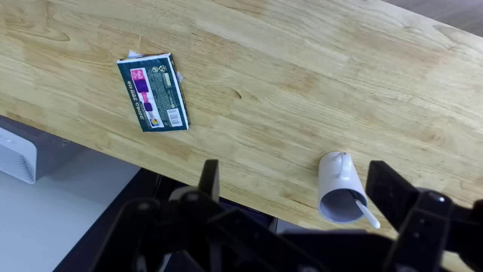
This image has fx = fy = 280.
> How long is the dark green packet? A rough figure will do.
About 16 centimetres
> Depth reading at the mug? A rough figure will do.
About 51 centimetres
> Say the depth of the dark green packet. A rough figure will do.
About 56 centimetres
